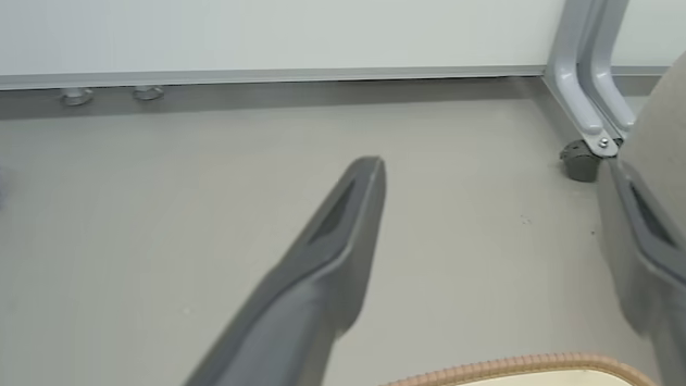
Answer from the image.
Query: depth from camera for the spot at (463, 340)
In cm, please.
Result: 56.2 centimeters.
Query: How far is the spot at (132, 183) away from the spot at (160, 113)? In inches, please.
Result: 5.2 inches.
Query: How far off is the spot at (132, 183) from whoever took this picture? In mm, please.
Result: 711 millimeters.
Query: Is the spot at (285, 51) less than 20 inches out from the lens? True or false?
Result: False.
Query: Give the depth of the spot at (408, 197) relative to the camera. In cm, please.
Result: 69.6 centimeters.
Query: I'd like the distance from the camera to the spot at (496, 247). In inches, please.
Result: 25.4 inches.
